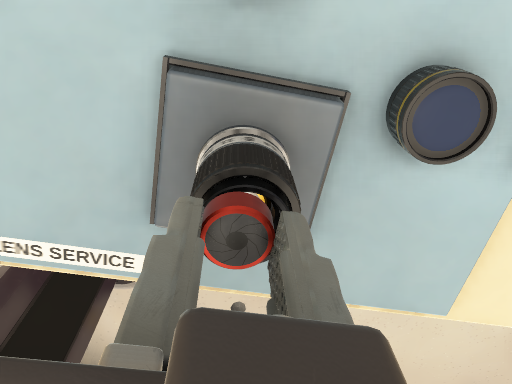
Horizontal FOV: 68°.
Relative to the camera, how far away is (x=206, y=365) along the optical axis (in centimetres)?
4.5

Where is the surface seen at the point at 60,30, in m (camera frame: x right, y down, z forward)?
(-0.117, -0.097, 0.227)

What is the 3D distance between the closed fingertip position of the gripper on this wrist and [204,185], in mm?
38

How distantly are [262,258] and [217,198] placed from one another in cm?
3.1

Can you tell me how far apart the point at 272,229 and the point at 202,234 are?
28 mm

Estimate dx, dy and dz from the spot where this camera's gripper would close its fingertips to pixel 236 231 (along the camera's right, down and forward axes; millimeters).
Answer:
(0, -1, -6)

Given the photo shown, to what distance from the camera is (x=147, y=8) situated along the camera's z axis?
0.224 metres

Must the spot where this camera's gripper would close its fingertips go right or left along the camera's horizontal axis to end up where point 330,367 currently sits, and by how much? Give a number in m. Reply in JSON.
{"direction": "right", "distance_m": 0.017}

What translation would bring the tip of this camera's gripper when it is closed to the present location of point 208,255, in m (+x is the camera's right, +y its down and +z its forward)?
(-0.012, 0.009, -0.001)

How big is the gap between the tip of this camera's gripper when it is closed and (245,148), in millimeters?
60

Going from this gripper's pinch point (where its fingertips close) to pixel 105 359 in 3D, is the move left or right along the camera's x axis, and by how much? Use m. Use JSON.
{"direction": "left", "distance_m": 0.023}

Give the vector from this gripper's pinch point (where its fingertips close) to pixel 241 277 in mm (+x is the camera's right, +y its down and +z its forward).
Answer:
(-4, 54, 159)

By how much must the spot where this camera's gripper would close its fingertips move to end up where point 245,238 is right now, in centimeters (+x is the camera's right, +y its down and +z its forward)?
(0.3, 0.2, -0.4)

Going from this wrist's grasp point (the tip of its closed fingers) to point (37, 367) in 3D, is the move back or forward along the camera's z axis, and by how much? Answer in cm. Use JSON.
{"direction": "back", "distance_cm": 9.3}

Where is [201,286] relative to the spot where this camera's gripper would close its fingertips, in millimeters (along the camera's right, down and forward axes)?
(-40, 66, 177)

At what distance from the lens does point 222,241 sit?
0.153 metres

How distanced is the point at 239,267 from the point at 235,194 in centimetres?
3.1

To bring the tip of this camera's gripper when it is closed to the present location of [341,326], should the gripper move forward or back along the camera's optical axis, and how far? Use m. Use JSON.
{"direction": "back", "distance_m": 0.101}

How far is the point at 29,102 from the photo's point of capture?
0.246 m

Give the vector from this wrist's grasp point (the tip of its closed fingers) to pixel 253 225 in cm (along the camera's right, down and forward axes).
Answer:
(0.7, -0.4, -0.7)
